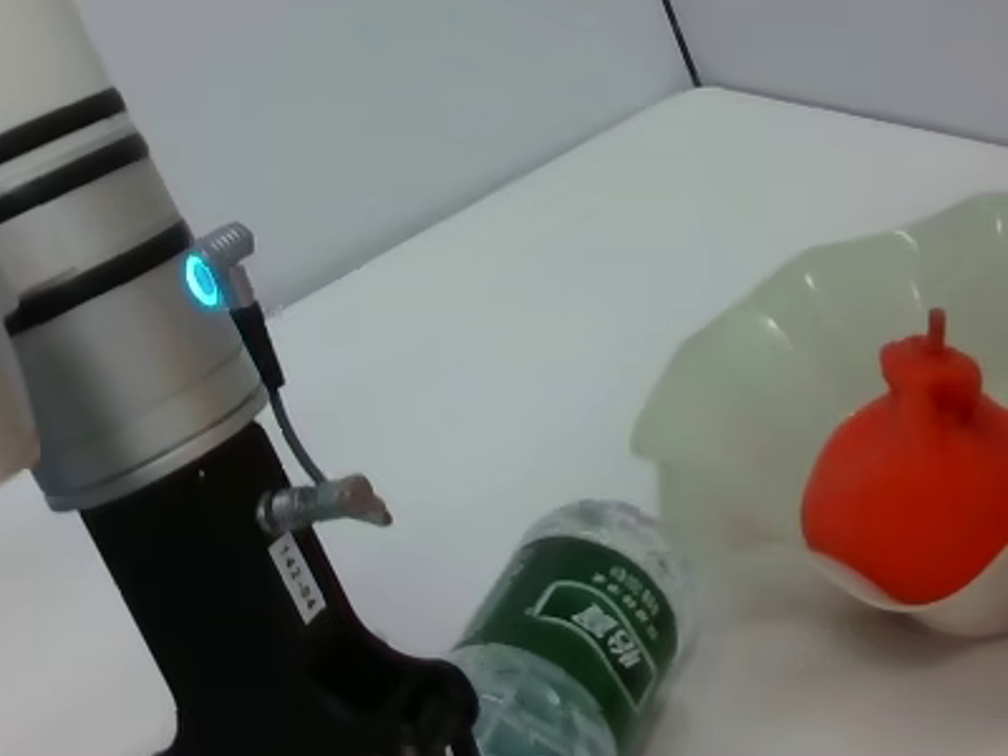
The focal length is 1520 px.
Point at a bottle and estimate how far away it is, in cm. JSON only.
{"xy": [570, 653], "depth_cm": 43.4}
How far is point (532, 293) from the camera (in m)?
0.816
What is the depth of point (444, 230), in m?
0.953
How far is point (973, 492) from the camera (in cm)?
44.0
